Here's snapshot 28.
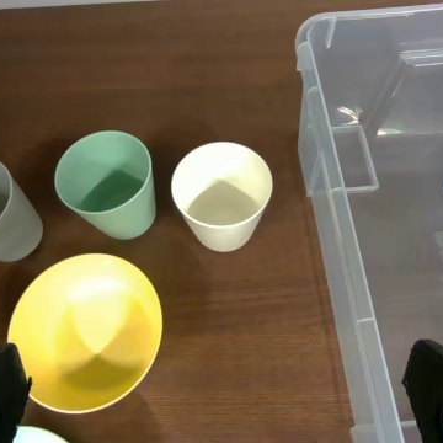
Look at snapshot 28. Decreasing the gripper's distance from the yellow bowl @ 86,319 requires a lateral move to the left.
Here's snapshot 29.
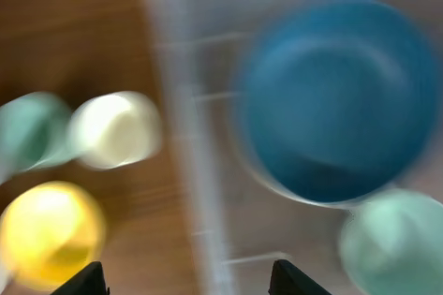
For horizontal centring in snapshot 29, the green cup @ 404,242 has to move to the left.
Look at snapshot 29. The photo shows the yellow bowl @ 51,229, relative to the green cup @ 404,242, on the left.
